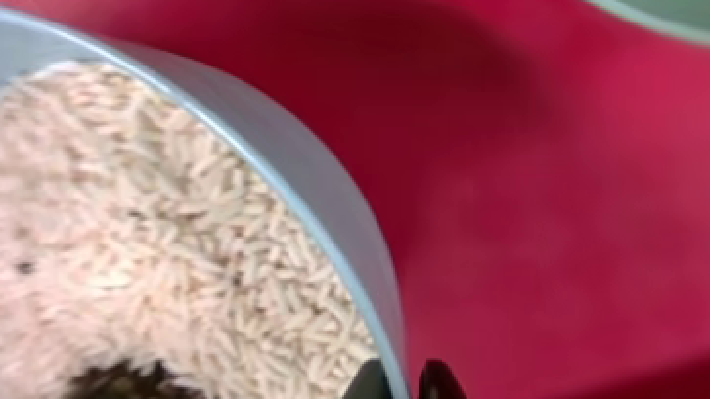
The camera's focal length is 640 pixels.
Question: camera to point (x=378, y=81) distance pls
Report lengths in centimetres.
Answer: Approximately 12.4 cm.

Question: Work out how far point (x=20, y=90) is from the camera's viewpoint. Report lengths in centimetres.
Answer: Approximately 11.7 cm.

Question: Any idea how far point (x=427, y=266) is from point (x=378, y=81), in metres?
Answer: Approximately 0.041 m.

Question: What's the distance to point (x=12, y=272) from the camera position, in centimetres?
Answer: Approximately 12.6 cm.

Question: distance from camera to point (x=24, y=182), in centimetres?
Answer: Approximately 12.1 cm.

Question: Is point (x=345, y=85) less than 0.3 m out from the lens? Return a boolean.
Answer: True

